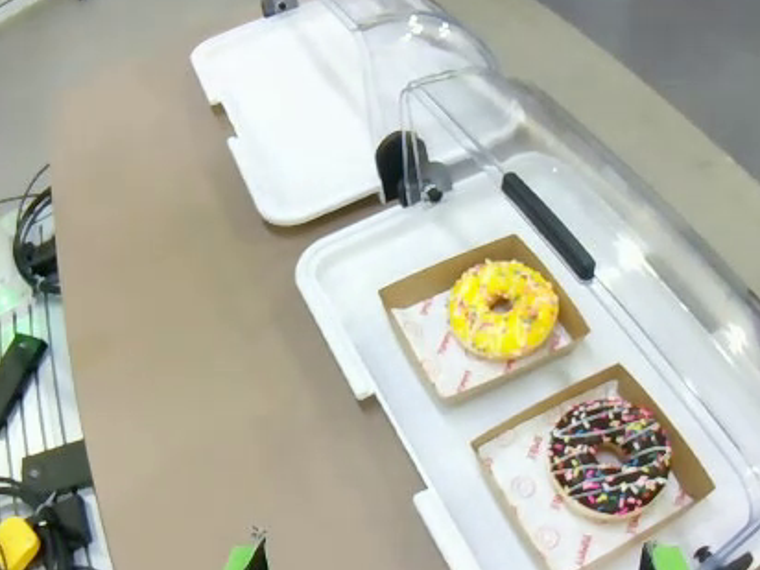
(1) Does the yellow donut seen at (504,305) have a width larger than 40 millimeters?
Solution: Yes.
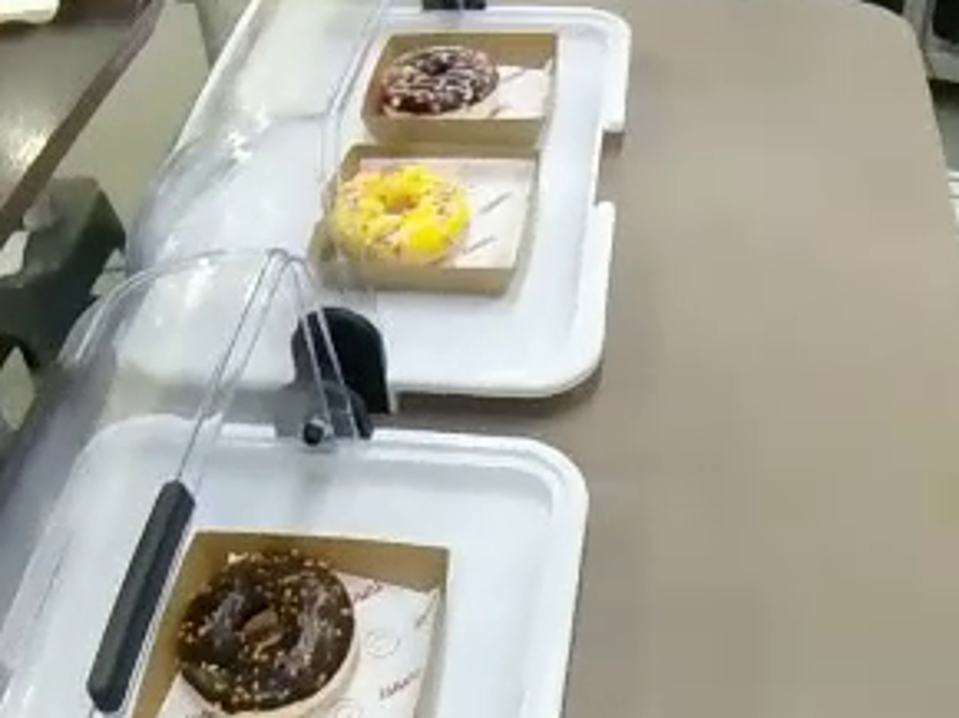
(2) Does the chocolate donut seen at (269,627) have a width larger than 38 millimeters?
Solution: Yes.
